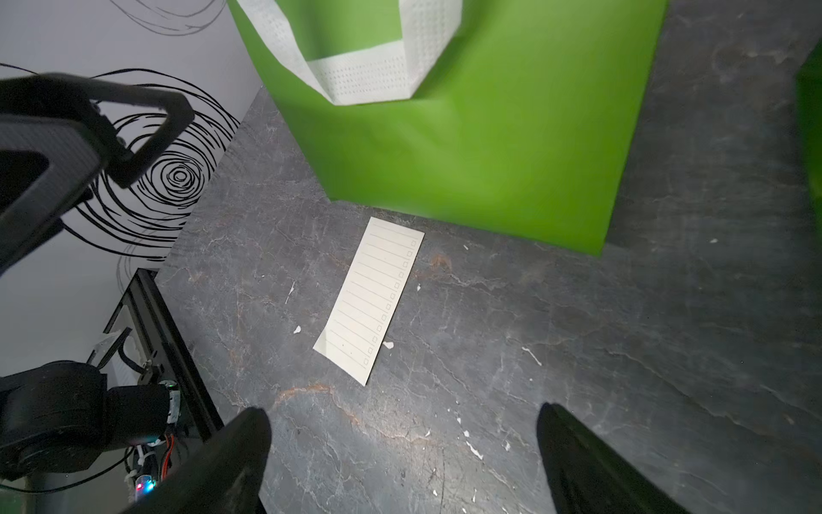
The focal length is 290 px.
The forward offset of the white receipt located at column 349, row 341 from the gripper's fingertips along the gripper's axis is 15 cm.
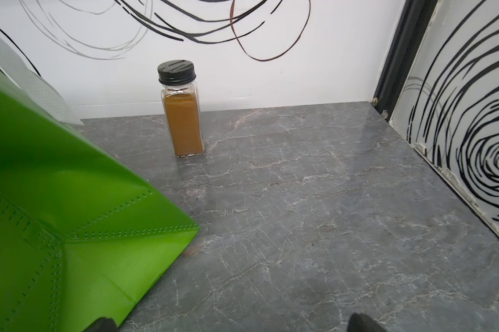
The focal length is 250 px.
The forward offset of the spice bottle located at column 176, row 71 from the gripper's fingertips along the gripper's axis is 23 cm.
